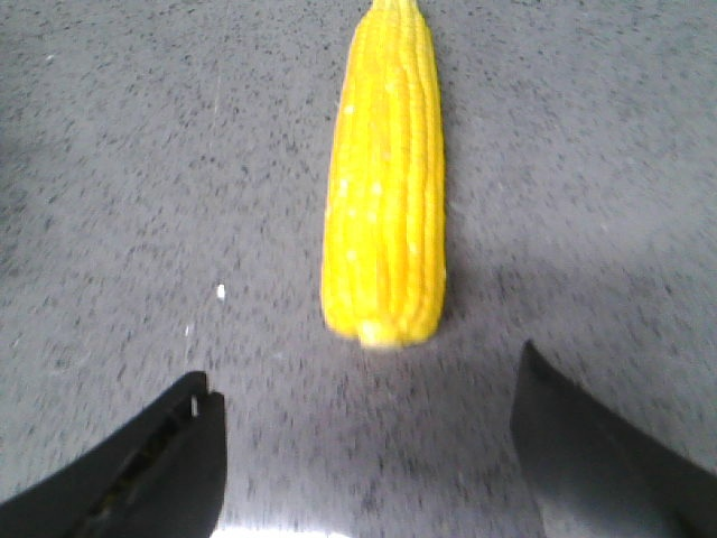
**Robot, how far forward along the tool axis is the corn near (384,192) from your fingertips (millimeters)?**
about 119 mm

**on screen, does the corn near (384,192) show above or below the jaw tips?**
above

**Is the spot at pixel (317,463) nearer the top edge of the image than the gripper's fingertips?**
nope

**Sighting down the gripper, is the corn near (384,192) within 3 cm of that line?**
yep

